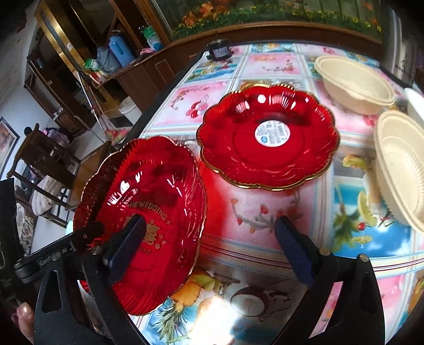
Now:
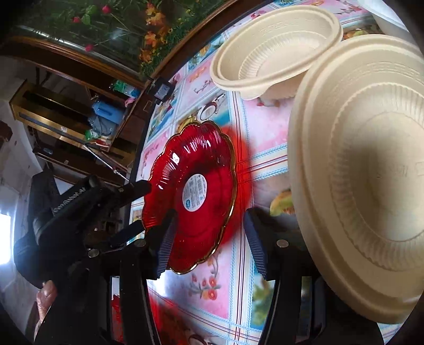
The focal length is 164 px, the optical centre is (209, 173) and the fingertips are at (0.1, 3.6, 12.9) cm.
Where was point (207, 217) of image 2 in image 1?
[291, 155]
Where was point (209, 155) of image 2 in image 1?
[298, 113]
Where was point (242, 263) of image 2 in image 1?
[323, 195]
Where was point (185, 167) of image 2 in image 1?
[263, 110]
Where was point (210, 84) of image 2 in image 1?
[283, 71]
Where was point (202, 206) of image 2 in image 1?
[284, 145]
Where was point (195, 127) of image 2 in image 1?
[288, 90]
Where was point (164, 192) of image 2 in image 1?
[233, 122]
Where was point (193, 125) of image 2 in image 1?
[286, 87]
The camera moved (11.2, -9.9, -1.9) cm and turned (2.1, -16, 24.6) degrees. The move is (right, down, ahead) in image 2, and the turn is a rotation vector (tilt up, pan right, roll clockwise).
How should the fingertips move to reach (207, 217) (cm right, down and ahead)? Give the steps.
In image 1: (291, 155)
Lens distortion: small
Without the rotation = (291, 155) rotated by (-2.1, 16, -24.6) degrees = (339, 108)
Parallax in x = 339 − 207 = 132 px
Pixels from centre = 339 − 209 = 130 px
Depth = (focal length × move right − pixels from centre × move ahead) / parallax = (164 × 11.2 − 130 × (-1.9)) / 132 = (1836.8 − (-247)) / 132 = 2083.8 / 132 = 15.8 cm
Right of the camera = (x − centre x) × depth / focal length = (207 − 209) × 15.8 / 164 = -0.2 cm
Down from the camera = (y − centre y) × depth / focal length = (217 − 173) × 15.8 / 164 = 4.2 cm
Offset = (right, down, depth) − fingertips = (-0.2, 4.2, 15.8) − (0.1, 3.6, 12.9) = (-0.3, 0.6, 2.9) cm
Would closing now pinch that exact spot? no
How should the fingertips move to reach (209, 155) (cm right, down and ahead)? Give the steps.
In image 1: (298, 113)
Lens distortion: too large to triangulate
Depth ≈ 16.6 cm
Right of the camera = (x − centre x) × depth / focal length = (209 − 209) × 16.6 / 164 = 0.0 cm
Down from the camera = (y − centre y) × depth / focal length = (155 − 173) × 16.6 / 164 = -1.8 cm
Offset = (right, down, depth) − fingertips = (0.0, -1.8, 16.6) − (0.1, 3.6, 12.9) = (-0.1, -5.4, 3.7) cm
Would closing now pinch that exact spot? no
